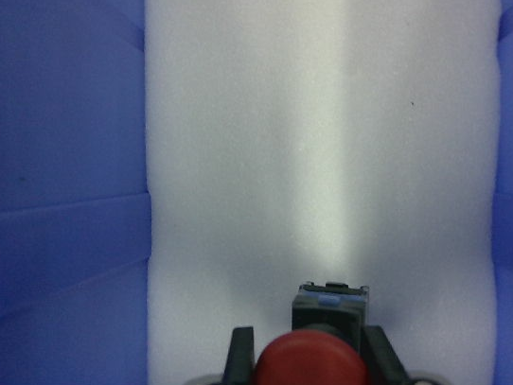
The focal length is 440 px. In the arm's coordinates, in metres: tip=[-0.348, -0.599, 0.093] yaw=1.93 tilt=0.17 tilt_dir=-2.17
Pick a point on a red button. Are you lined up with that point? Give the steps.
Red button: pixel (311, 376)
Going straight down, the gripper lands at: (306, 352)
Offset right in the image ≈ 0.002 m
Offset up in the image ≈ 0.000 m
Image right, in the arm's axes = (cos(yaw), sin(yaw)) = (cos(1.93), sin(1.93)) = (-0.352, 0.936)
Image up, in the arm's axes = (-sin(yaw), cos(yaw)) = (-0.936, -0.352)
Move = offset right · image right + offset up · image up = 0.002 · (-0.352, 0.936) + 0.000 · (-0.936, -0.352) = (-0.001, 0.002) m
Goal = tip + move = (-0.348, -0.599) + (-0.001, 0.002) = (-0.349, -0.597) m
Length of the move = √((-0.001)² + 0.002²) = 0.002 m
Lined up (within 0.02 m)? 0.002 < 0.02, so yes
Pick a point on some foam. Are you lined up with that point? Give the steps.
Foam: pixel (322, 99)
Going straight down, the gripper lands at: (306, 352)
Offset right in the image ≈ 0.007 m
Offset up in the image ≈ 0.105 m
Image right, in the arm's axes = (cos(yaw), sin(yaw)) = (cos(1.93), sin(1.93)) = (-0.352, 0.936)
Image up, in the arm's axes = (-sin(yaw), cos(yaw)) = (-0.936, -0.352)
Move = offset right · image right + offset up · image up = 0.007 · (-0.352, 0.936) + 0.105 · (-0.936, -0.352) = (-0.101, -0.030) m
Goal = tip + move = (-0.348, -0.599) + (-0.101, -0.030) = (-0.449, -0.629) m
Length of the move = √((-0.101)² + (-0.030)²) = 0.105 m
Lined up (within 0.02 m)? 0.105 ≥ 0.02, so no
